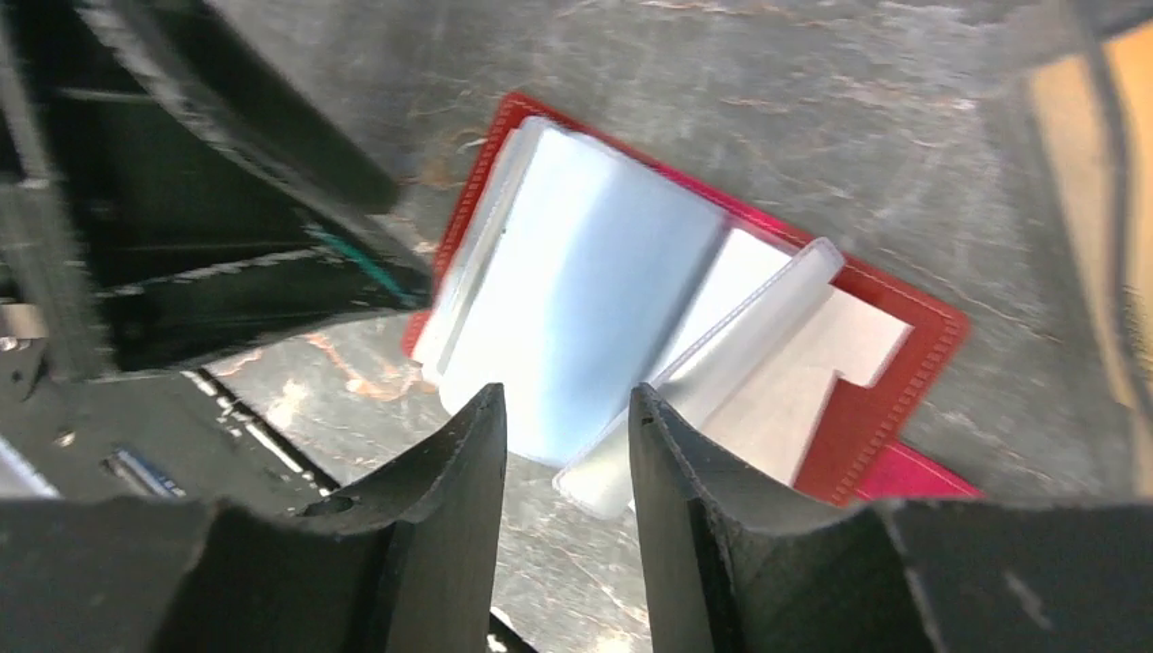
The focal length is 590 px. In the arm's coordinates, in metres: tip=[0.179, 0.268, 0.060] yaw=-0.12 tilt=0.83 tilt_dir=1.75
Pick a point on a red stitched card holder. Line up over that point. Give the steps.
Red stitched card holder: pixel (866, 411)
Where the gripper would land: (609, 366)
Error right in the image: about 0.077 m
Error up in the image: about -0.012 m
Image right, in the arm's axes = (cos(yaw), sin(yaw)) = (cos(-0.12), sin(-0.12)) = (0.993, -0.120)
Image up, in the arm's axes = (-sin(yaw), cos(yaw)) = (0.120, 0.993)
Move = error right * image right + error up * image up = 0.077 * (0.993, -0.120) + (-0.012) * (0.120, 0.993) = (0.075, -0.021) m
Target = tip + move = (0.179, 0.268) + (0.075, -0.021) = (0.254, 0.247) m
Length of the move = sqrt(0.075^2 + (-0.021)^2) = 0.078 m
Already lined up (within 0.02 m)? 0.078 >= 0.02, so no
